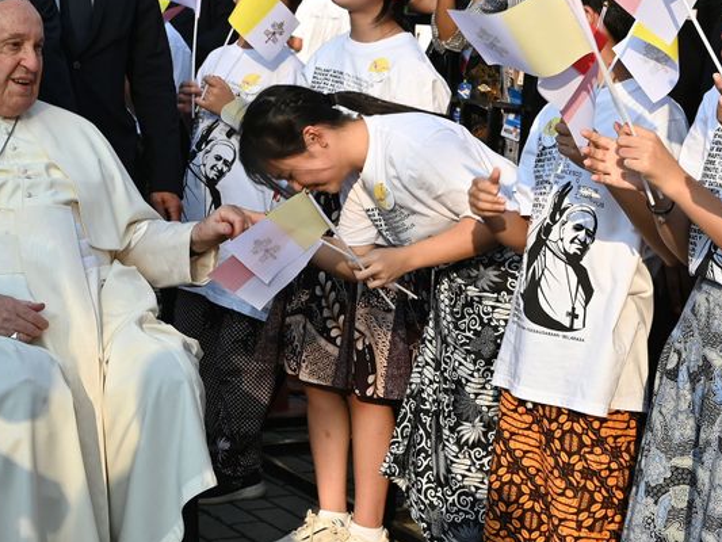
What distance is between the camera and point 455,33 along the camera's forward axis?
7003 millimetres

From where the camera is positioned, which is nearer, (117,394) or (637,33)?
(637,33)

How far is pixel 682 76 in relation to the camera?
4521mm

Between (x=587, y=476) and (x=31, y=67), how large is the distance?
2.06 m

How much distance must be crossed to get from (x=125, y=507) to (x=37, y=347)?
50 cm

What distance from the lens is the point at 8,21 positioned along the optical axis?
4891mm

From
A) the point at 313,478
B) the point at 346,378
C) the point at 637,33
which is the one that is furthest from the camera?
the point at 313,478

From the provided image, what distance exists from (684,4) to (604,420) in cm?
114

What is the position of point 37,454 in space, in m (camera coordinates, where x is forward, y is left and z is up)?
(4.35, 0.84, -0.48)

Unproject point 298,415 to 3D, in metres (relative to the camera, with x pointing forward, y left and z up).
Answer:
(7.57, 0.28, -0.66)

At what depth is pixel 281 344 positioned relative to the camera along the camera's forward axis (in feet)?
20.0

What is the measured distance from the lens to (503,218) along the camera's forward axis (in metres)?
4.47

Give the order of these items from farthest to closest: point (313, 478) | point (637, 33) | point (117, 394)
point (313, 478) > point (117, 394) > point (637, 33)

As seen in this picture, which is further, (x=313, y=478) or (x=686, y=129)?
(x=313, y=478)

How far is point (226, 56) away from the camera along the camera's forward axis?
675 cm

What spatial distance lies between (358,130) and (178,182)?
1.42m

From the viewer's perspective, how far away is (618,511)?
4.20 metres

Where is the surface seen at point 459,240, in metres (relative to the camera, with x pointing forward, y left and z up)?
(4.68, -0.28, 0.09)

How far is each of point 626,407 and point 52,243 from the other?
1.79m

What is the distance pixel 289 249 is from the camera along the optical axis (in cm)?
478

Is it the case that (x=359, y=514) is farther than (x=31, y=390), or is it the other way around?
(x=359, y=514)

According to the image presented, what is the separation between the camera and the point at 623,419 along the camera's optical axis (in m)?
4.19

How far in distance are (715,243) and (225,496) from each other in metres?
3.18
